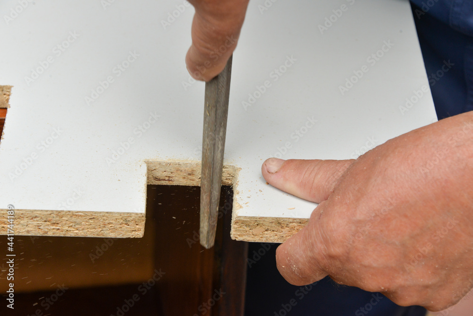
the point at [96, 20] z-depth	50.3 cm
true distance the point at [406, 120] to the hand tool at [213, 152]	18.1 cm
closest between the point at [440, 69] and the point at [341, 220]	the point at [341, 220]
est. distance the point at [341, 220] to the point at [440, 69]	25.9 cm
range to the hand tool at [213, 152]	40.6 cm
